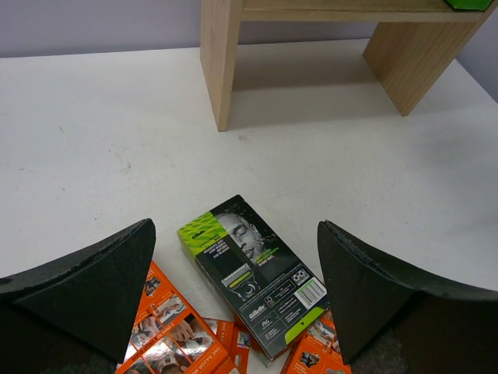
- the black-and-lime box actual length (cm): 17.5
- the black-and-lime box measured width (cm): 9.5
